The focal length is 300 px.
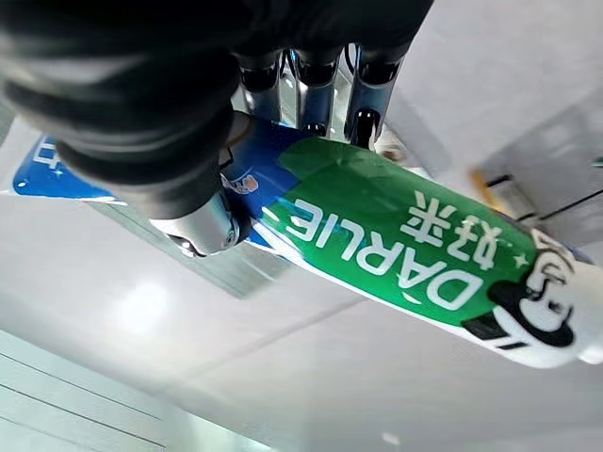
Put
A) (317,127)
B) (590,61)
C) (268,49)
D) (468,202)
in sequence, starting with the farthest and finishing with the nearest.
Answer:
(590,61) → (317,127) → (468,202) → (268,49)

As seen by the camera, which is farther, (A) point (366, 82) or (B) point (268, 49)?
(A) point (366, 82)

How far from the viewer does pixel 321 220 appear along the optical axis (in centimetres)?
10.4

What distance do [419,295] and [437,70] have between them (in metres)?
0.452

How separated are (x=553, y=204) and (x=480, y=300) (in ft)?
1.884

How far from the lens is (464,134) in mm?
473

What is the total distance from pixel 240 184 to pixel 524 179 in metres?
0.572

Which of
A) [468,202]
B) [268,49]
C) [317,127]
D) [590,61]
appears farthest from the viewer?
[590,61]

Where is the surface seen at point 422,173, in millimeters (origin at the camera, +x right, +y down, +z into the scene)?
(243, -121, 530)

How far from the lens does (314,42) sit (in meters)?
0.078

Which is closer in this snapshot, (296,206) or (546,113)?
(296,206)

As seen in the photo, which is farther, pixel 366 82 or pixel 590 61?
pixel 590 61

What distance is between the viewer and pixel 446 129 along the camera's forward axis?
47.5cm

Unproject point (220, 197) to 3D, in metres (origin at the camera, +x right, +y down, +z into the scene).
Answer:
(-0.020, -0.013, 0.090)

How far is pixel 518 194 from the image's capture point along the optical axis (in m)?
0.510

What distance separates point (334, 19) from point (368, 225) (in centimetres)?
5.9

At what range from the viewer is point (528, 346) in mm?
95

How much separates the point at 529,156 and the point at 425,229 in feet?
1.703

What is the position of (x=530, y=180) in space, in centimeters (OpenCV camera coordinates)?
(40.7, -10.1, 49.3)

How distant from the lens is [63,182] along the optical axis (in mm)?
123

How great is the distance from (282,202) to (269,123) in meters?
0.034

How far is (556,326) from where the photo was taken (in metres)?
0.091

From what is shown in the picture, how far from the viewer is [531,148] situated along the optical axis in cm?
46.3
